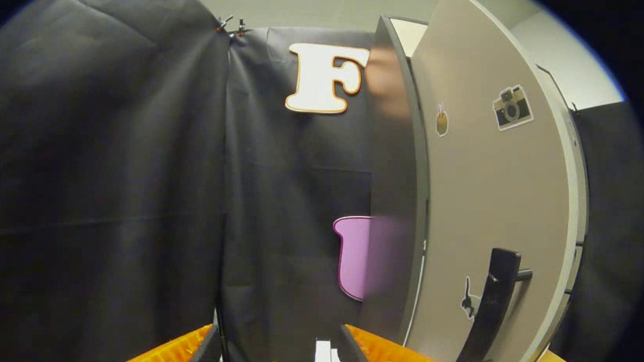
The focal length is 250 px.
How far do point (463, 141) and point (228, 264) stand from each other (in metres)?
0.593

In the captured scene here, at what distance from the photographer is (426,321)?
0.937ft

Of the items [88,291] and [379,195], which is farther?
[379,195]

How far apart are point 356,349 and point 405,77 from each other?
16.48 inches

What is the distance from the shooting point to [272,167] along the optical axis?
66.9 cm

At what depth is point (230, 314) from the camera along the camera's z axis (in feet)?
1.785

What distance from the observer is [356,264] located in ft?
2.164

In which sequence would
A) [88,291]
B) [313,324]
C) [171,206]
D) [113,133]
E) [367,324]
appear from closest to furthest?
1. [88,291]
2. [113,133]
3. [171,206]
4. [367,324]
5. [313,324]

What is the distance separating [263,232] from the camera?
642 mm

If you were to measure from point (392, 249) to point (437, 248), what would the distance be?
0.443 feet

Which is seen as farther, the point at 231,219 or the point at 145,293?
the point at 231,219

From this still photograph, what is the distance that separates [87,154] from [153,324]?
0.328 m

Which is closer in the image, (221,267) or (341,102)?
(221,267)

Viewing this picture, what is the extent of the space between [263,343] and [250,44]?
112.3cm

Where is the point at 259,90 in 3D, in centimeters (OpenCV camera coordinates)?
(-17.7, -31.9, 70.2)

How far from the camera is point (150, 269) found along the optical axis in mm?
305

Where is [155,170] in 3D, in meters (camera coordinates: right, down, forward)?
(-0.277, -0.031, 0.354)

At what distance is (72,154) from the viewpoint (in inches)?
7.90

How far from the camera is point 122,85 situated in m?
0.283

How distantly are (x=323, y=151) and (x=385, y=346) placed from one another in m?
0.611

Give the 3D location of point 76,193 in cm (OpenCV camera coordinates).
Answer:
(-30.9, -0.1, 20.2)

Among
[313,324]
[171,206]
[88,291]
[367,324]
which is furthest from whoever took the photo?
[313,324]

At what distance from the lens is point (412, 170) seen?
365mm
